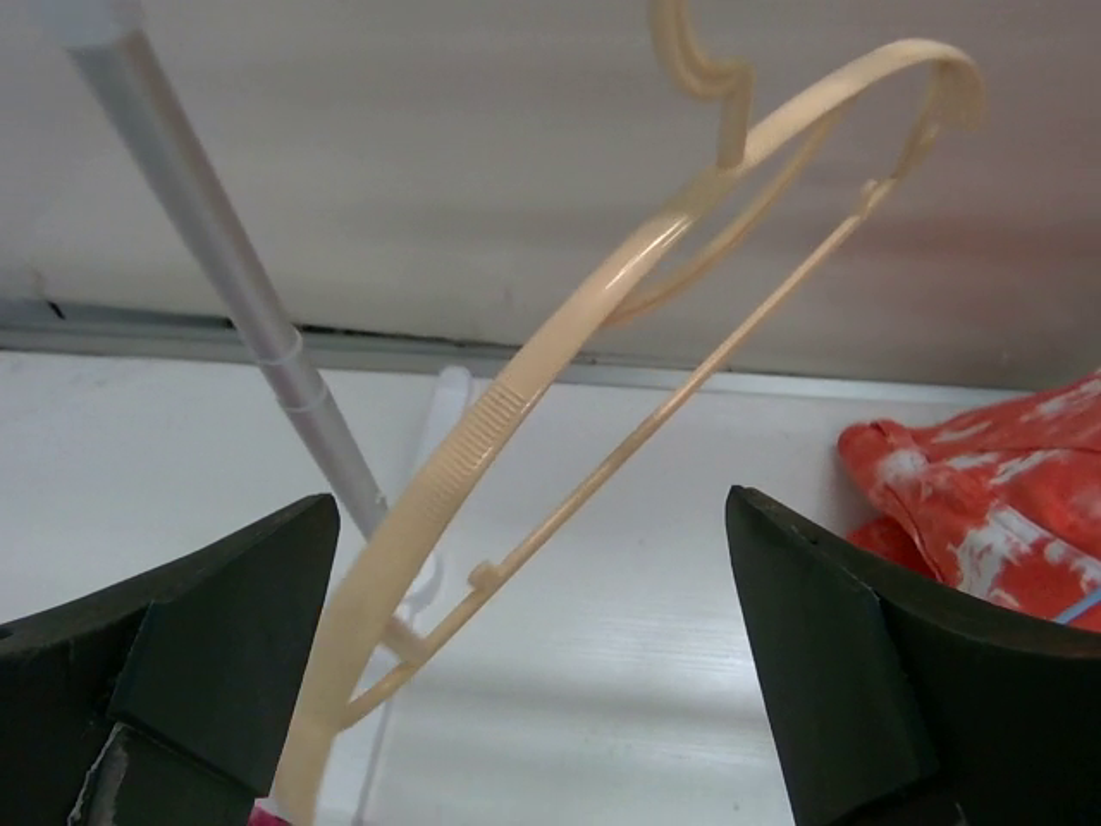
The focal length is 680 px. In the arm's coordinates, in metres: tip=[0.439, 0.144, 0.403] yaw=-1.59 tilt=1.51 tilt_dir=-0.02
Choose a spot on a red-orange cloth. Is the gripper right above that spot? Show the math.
Red-orange cloth: at (988, 494)
Spot straight below the gripper: (595, 782)
Error right in the picture ≈ 0.215 m
Error up in the picture ≈ 0.102 m
Picture right, in the arm's axes = (cos(yaw), sin(yaw)) = (cos(-1.59), sin(-1.59)) = (-0.019, -1.000)
Picture up, in the arm's axes = (-sin(yaw), cos(yaw)) = (1.000, -0.019)
Move = error right * picture right + error up * picture up = 0.215 * (-0.019, -1.000) + 0.102 * (1.000, -0.019) = (0.098, -0.217) m
New position = tip + move = (0.439, 0.144) + (0.098, -0.217) = (0.537, -0.073) m
Distance to move = sqrt(0.098^2 + (-0.217)^2) = 0.238 m
Lined up (within 0.02 m)? 0.238 >= 0.02, so no
